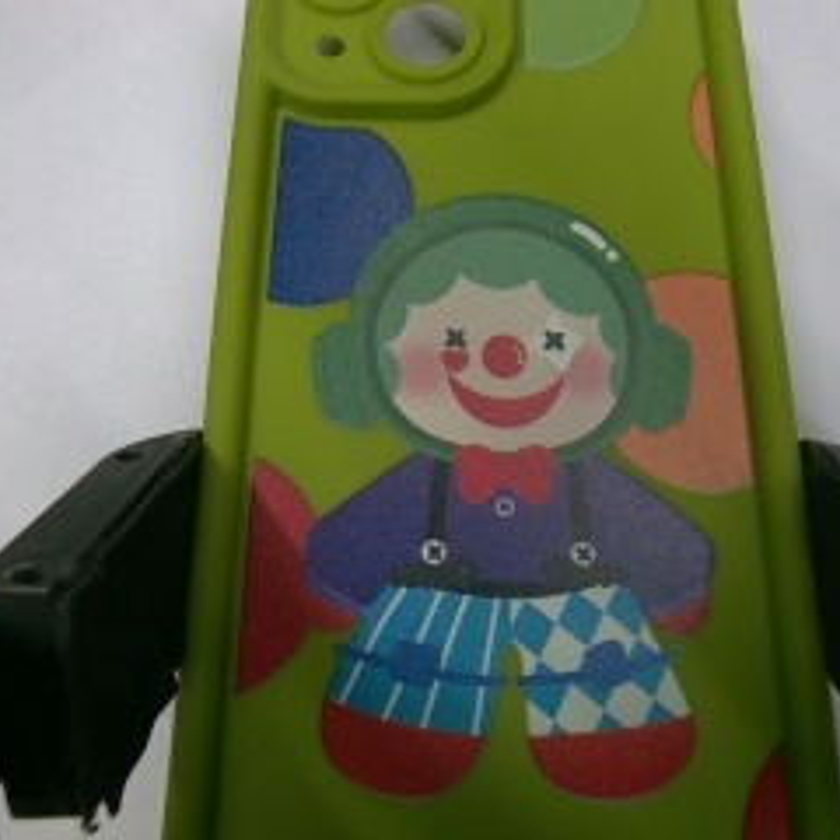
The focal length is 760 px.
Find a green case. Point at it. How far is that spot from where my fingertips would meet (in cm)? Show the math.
Where the fingertips would meet: at (479, 464), depth ≈ 11.2 cm
Green case: at (505, 652), depth ≈ 7.7 cm
Forward = object depth - fingertip depth = 7.7 - 11.2 = -3.5 cm
Right of the fingertips ≈ 0.0 cm
Down from the fingertips ≈ 1.7 cm
Straight-line distance = sqrt(forward^2 + right^2 + down^2) = sqrt((-3.5)^2 + 0.0^2 + 1.7^2) = 3.9 cm
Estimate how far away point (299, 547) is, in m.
0.08
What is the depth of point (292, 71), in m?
0.10
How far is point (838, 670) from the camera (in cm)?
7.7
